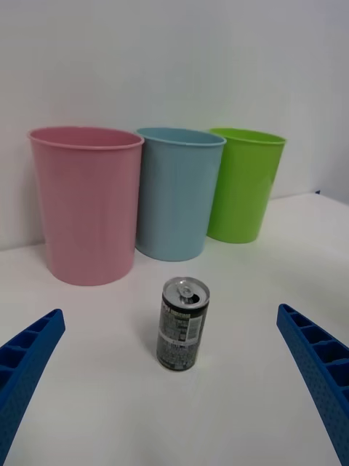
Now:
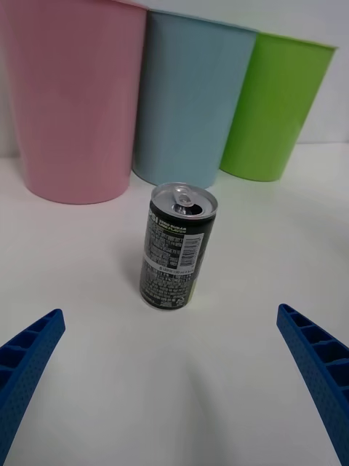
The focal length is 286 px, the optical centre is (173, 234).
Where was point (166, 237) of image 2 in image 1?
[176, 320]
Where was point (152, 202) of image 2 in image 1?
[164, 295]
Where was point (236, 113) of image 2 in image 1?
[215, 193]
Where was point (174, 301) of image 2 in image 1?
[184, 364]
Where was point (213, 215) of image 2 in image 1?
[207, 302]
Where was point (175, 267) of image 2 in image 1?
[184, 340]
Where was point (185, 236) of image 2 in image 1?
[190, 319]
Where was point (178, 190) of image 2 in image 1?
[181, 282]
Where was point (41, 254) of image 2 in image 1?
[75, 334]
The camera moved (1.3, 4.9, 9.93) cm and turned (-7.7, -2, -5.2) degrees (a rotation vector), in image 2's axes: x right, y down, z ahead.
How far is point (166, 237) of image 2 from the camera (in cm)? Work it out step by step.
Match in image 1: (176, 320)
Lens distortion: small
Without the rotation = (176, 320) rotated by (7.7, 2, 5.2) degrees = (180, 280)
Shift in y = 280 - 237 = 43 px
Pixels from centre = 280 - 234 = 46 px
Depth = (focal length · move down - pixels from centre · move ahead) / shift = (286 · 4.9 - 46 · 9.93) / 43 = (1401.4 - 456.78) / 43 = 944.62 / 43 = 22.0 cm
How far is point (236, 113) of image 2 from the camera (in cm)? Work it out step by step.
Match in image 1: (215, 193)
Lens distortion: small
Without the rotation = (215, 193) rotated by (7.7, 2, 5.2) degrees = (232, 157)
Shift in y = 157 - 113 = 44 px
Pixels from centre = 157 - 234 = -77 px
Depth = (focal length · move down - pixels from centre · move ahead) / shift = (286 · 4.9 - (-77) · 9.93) / 44 = (1401.4 - (-764.61)) / 44 = 2166.01 / 44 = 49.2 cm
